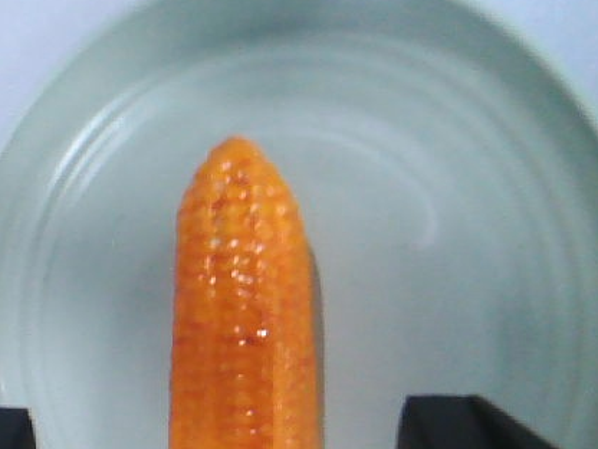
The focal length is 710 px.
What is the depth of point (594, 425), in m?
0.17
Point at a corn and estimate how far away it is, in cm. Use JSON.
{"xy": [247, 366], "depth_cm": 18.2}
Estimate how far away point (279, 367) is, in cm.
18.2
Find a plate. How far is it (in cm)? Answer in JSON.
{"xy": [463, 220], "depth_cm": 20.2}
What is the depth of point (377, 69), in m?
0.21
